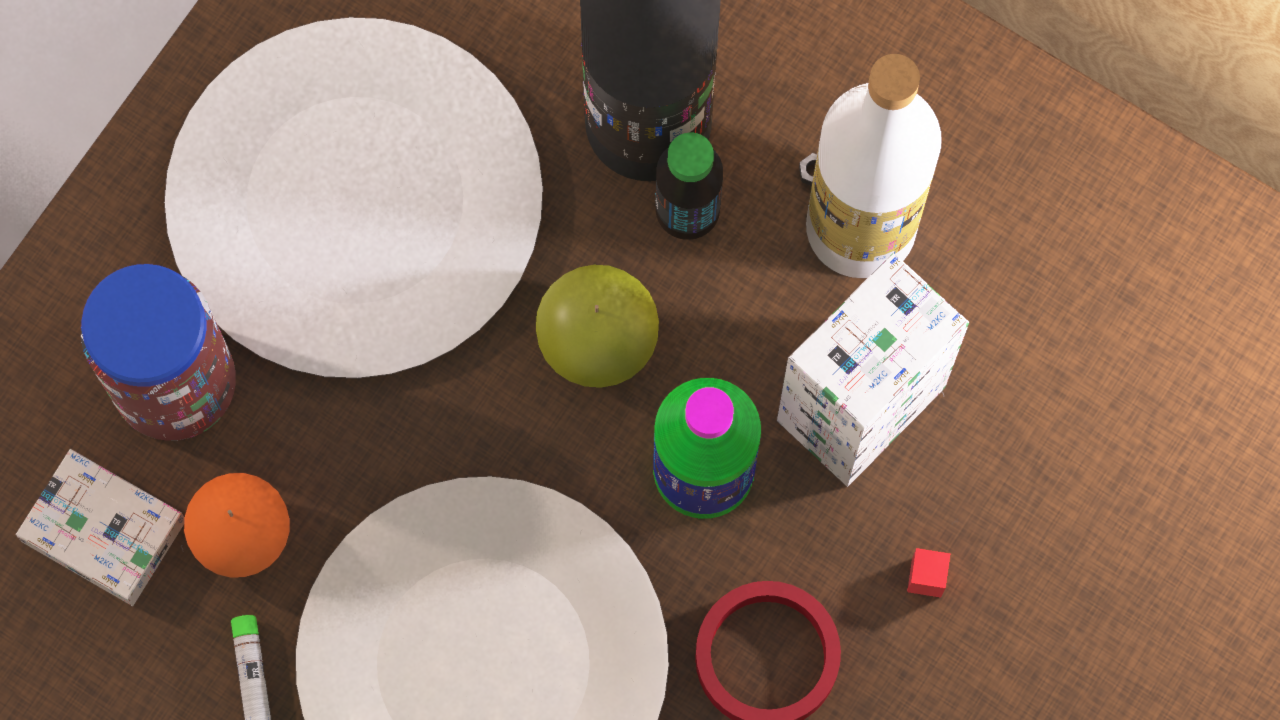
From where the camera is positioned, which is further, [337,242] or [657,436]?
[337,242]

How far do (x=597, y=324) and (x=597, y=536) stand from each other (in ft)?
0.467

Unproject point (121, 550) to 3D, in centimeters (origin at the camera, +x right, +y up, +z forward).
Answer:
(-34.3, -12.6, 219.7)

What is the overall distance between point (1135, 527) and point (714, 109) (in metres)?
0.408

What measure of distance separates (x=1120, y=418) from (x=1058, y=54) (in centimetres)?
36.6

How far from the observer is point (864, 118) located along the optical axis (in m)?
2.047

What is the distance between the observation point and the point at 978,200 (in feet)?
7.507

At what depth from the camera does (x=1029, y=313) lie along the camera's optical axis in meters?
2.268

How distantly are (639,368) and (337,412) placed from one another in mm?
209

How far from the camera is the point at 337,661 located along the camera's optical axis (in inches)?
86.30

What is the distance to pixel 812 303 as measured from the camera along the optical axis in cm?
226.9

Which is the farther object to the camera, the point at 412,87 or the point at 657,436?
the point at 412,87

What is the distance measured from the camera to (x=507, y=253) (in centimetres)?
226.4

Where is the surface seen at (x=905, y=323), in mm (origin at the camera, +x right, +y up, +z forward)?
(167, 23, 2091)

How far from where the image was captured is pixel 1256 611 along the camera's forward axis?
2.215 m

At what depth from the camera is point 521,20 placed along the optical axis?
91.37 inches
